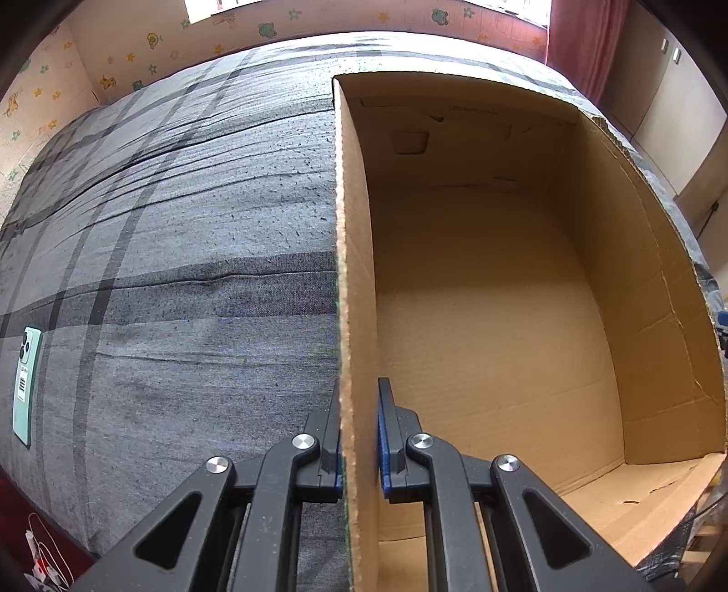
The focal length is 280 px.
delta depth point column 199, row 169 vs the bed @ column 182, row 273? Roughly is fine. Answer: 67 millimeters
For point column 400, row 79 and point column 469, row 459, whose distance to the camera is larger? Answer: point column 400, row 79
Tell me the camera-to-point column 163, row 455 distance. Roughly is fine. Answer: 146 millimeters
